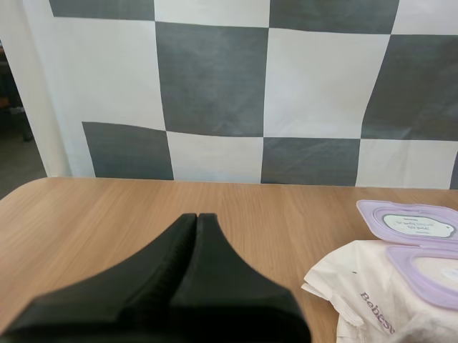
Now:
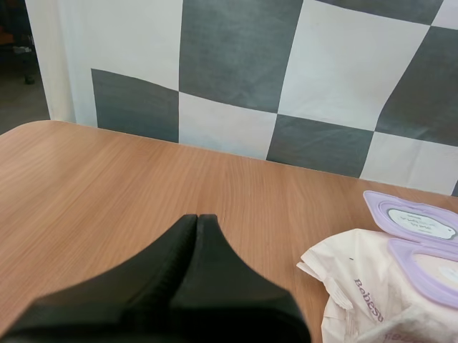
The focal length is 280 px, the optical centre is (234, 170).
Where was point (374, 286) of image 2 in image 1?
[380, 298]
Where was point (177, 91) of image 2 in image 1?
[165, 131]
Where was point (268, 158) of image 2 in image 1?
[263, 181]
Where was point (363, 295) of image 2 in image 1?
[372, 309]
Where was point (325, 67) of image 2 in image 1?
[301, 87]
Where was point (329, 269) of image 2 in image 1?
[334, 287]
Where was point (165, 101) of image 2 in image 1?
[155, 142]
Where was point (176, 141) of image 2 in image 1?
[171, 178]
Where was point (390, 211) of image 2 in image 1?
[385, 218]
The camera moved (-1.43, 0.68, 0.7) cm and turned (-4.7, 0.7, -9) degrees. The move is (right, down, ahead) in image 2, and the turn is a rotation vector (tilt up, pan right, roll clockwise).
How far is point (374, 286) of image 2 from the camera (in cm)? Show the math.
Match in image 1: (380, 298)
Lens distortion: small
With the camera's turn undone = (380, 298) rotated by (4.7, -0.7, 9) degrees = (351, 290)
Shift in x = 351 - 374 = -23 px
Pixels from centre = 351 - 234 = 117 px
Depth = (focal length * move right - pixels from centre * move ahead) / shift = (280 * (-1.43) - 117 * 0.7) / (-23) = (-400.4 - 81.9) / (-23) = -482.3 / (-23) = 21.0 cm
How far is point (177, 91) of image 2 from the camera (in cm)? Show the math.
Match in image 1: (165, 131)
Lens distortion: small
With the camera's turn undone = (165, 131) rotated by (4.7, -0.7, 9) degrees = (169, 96)
Shift in x = 169 - 177 = -8 px, too small to triangulate
Depth ~ 42.1 cm
